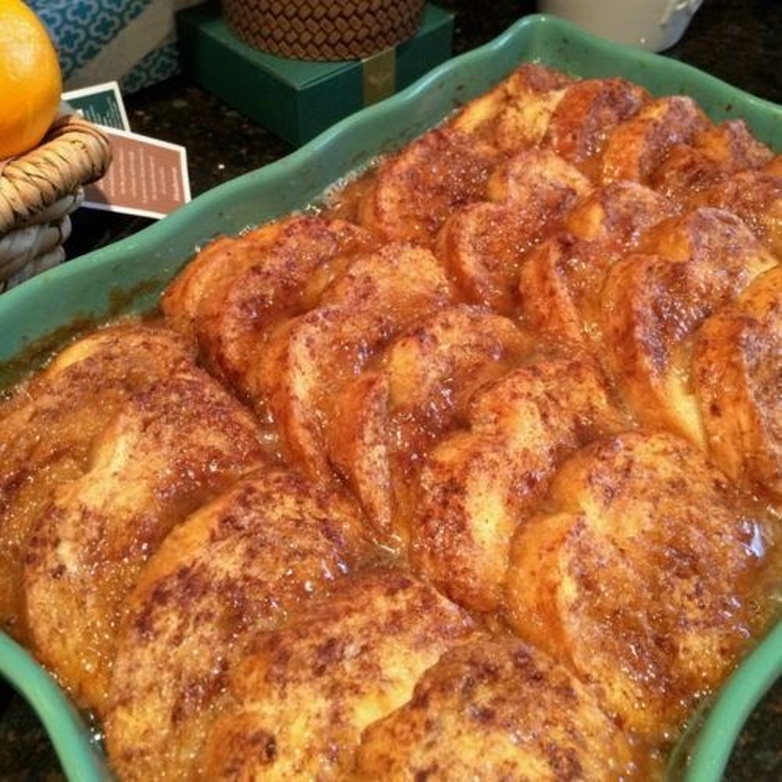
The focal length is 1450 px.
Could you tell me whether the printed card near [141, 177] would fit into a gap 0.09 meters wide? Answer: yes
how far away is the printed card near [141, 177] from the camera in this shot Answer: Estimated at 91.2 centimeters.
